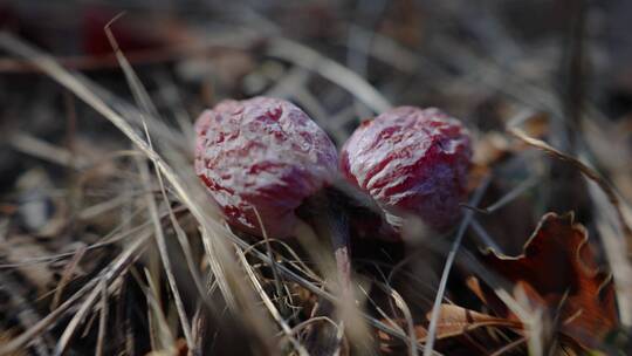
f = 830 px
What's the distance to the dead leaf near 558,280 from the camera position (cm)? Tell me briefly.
The dead leaf near 558,280 has a depth from the camera of 8.5 centimeters.
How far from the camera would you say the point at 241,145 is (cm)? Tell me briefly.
The point at 241,145 sits 8.3 centimeters from the camera.
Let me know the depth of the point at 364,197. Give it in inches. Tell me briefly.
The z-distance from the camera to the point at 364,197 is 3.4 inches.
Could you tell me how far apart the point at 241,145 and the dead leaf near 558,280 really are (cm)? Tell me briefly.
The distance of the point at 241,145 from the dead leaf near 558,280 is about 3.5 centimeters.
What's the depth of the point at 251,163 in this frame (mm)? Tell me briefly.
The distance from the camera to the point at 251,163 is 82 millimeters.
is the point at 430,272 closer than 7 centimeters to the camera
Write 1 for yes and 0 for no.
0
